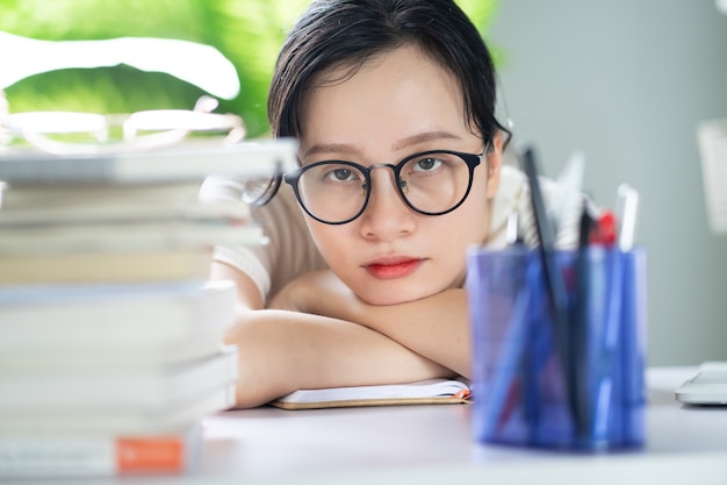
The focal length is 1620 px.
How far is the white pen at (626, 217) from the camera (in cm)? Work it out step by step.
Edges: (628, 184), (626, 252)
Physical size parallel to the image plane ≈ 3.4 cm
Size in pixels = √((628 − 626)² + (252 − 184)²) = 68 px
Distance = focal length × physical size / size in pixels = 1620 × 3.4 / 68 = 81.0 cm
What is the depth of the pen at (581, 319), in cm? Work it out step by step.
Edges: (585, 201), (579, 437)
Physical size parallel to the image plane ≈ 11.4 cm
Size in pixels = √((585 − 579)² + (437 − 201)²) = 236 px
Distance = focal length × physical size / size in pixels = 1620 × 11.4 / 236 = 78.3 cm
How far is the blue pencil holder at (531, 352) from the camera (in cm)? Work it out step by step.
Edges: (557, 251), (557, 448)
Physical size parallel to the image plane ≈ 9.6 cm
Size in pixels = 448 − 251 = 197 px
Distance = focal length × physical size / size in pixels = 1620 × 9.6 / 197 = 78.9 cm
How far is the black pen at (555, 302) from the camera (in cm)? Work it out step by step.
Edges: (528, 147), (576, 429)
Physical size parallel to the image plane ≈ 13.8 cm
Size in pixels = √((576 − 528)² + (429 − 147)²) = 286 px
Distance = focal length × physical size / size in pixels = 1620 × 13.8 / 286 = 78.2 cm
